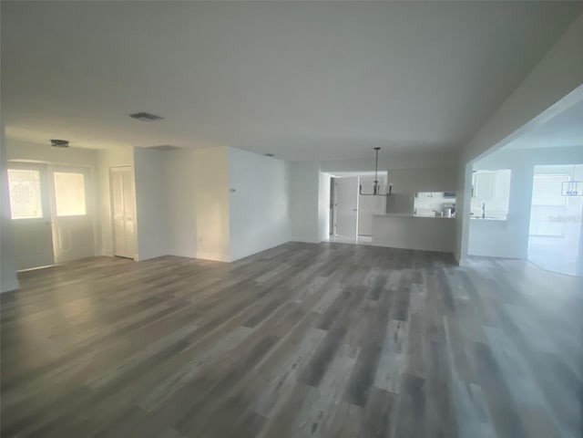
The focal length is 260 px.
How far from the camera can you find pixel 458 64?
2.05m

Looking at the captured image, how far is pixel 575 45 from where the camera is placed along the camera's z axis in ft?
5.01

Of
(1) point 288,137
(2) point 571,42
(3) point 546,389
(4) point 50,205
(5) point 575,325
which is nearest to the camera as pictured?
(2) point 571,42

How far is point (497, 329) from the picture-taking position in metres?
2.95

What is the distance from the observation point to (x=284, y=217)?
823cm

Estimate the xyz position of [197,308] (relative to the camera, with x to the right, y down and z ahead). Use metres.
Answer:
(-1.28, 1.22, 3.49)

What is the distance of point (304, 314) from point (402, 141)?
394 cm

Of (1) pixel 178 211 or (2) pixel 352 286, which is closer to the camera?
(2) pixel 352 286

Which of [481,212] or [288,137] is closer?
[288,137]

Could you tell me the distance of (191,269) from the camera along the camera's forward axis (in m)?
5.36

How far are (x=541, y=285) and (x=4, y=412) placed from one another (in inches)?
272

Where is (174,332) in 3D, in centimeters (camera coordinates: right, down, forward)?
(-131, 127, 288)

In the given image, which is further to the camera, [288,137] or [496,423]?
[288,137]

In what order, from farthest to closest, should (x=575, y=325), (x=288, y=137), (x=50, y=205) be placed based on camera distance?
1. (x=50, y=205)
2. (x=288, y=137)
3. (x=575, y=325)

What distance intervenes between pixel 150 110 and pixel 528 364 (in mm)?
4827

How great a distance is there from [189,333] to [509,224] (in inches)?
294

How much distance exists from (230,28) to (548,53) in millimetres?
2225

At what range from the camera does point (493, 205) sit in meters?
6.66

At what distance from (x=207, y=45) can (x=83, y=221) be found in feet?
21.7

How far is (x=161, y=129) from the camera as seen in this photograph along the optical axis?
13.6ft

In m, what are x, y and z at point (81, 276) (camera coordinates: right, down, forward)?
(-4.06, 1.10, 4.99)

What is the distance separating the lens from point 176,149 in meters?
6.25

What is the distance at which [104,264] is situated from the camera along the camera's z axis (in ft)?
19.1
